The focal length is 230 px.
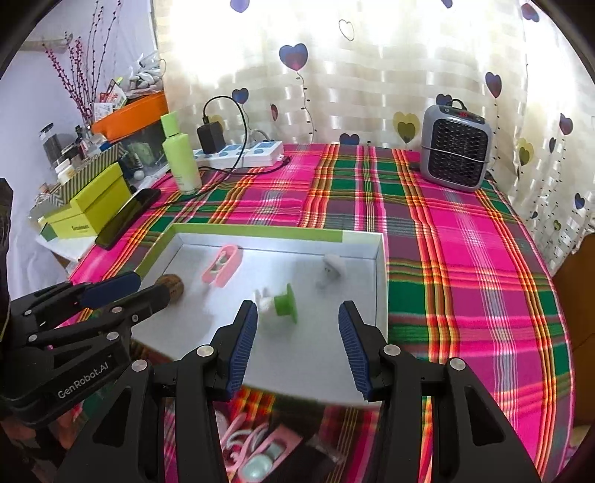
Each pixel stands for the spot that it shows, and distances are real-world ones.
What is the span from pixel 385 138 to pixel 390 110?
70 millimetres

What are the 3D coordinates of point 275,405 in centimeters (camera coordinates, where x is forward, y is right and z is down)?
(13.7, -1.5, 11.2)

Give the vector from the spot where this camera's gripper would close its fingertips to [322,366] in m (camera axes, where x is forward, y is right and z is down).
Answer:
(0.026, 0.019, 0.052)

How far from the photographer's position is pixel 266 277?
221 mm

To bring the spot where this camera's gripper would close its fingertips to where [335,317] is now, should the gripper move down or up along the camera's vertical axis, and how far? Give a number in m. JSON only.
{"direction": "down", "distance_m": 0.020}

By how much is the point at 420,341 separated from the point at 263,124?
21.80 inches

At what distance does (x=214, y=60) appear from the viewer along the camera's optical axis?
39.4 cm

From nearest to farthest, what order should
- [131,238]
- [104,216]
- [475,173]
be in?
[475,173] < [131,238] < [104,216]

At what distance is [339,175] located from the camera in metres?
0.354

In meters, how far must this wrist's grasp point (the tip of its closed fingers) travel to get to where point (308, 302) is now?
0.069

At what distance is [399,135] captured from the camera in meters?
0.441

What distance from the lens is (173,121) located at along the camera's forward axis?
0.290 m

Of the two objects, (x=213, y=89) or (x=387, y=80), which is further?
(x=213, y=89)

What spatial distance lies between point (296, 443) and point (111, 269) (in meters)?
0.331

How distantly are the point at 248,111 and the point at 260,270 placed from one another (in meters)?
0.472

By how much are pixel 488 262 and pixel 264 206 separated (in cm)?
30.0

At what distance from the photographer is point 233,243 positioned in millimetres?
247

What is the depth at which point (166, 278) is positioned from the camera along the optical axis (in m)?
0.199

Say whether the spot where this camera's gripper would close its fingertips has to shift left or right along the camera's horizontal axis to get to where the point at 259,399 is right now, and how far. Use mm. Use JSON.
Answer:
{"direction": "left", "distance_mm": 28}

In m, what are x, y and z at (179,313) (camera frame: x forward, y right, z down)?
(0.200, -0.115, 0.063)

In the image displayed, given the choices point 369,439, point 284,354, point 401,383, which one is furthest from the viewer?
point 284,354

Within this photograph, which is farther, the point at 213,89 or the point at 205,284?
the point at 213,89

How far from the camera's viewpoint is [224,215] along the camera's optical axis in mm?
306

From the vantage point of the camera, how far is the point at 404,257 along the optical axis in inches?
8.62

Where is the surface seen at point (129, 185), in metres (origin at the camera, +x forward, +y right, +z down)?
(0.452, -0.421, -0.161)

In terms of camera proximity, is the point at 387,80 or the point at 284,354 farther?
the point at 387,80

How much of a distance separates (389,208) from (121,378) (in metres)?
0.306
